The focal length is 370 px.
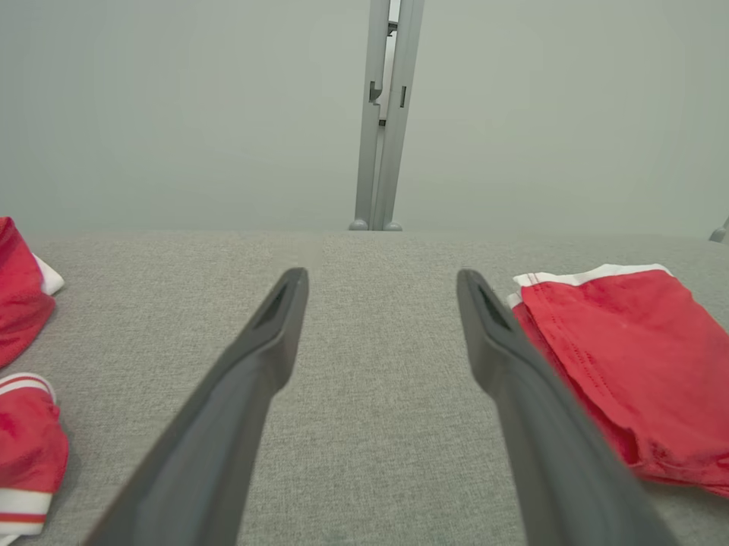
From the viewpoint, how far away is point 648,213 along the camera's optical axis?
84.8cm

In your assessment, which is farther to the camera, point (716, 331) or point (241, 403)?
point (716, 331)

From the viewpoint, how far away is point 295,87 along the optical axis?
60.5cm

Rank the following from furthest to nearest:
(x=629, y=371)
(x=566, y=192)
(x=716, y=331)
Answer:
1. (x=566, y=192)
2. (x=716, y=331)
3. (x=629, y=371)

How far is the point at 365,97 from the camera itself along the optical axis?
2.070 feet

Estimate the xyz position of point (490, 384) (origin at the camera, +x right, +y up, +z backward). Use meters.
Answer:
(0.028, -0.025, -0.083)

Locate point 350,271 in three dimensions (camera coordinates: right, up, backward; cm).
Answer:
(-1.3, 0.2, -34.5)

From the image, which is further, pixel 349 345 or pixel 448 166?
pixel 448 166

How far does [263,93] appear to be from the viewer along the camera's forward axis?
602 millimetres

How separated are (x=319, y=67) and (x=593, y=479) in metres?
0.66

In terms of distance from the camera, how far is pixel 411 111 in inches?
25.38

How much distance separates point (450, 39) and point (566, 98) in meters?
0.26

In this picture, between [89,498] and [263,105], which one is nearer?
[89,498]

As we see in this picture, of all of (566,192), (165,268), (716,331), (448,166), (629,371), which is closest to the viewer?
(629,371)

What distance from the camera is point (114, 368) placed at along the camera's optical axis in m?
0.23

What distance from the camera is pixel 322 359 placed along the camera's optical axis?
0.815ft

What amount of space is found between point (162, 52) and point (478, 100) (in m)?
0.52

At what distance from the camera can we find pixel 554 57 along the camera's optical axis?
62.8cm

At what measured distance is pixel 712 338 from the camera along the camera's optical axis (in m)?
0.25

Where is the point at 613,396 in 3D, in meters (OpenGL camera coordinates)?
(0.137, -0.069, -0.202)

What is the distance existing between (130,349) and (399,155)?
0.56 m

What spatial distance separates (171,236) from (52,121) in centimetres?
39.9

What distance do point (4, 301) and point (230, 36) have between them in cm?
49.9
